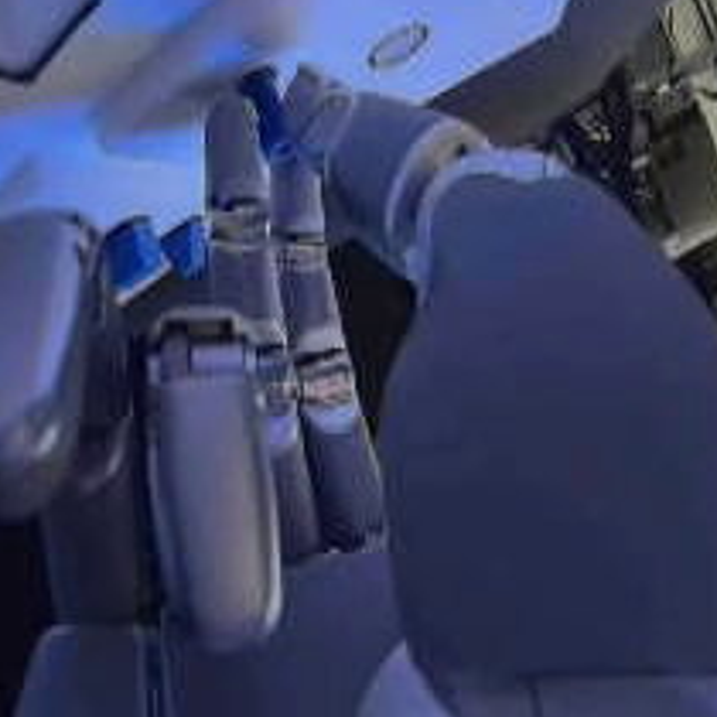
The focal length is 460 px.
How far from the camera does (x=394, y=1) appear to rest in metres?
0.11

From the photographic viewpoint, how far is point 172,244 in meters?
0.19

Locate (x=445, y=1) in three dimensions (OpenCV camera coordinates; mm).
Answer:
(28, -92, 128)

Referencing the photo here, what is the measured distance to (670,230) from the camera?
1260 mm

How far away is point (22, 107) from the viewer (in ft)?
0.26

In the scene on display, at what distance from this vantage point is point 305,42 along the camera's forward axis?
0.11 meters

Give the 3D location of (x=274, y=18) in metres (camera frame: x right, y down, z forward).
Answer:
(-0.020, -0.062, 0.092)

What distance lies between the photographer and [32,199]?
4.35 inches

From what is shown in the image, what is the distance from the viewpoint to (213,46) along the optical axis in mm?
92

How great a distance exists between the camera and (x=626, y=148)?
0.54 meters

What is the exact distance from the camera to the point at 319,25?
10.4 cm

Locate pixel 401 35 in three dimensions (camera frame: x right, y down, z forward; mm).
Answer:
(13, -84, 133)
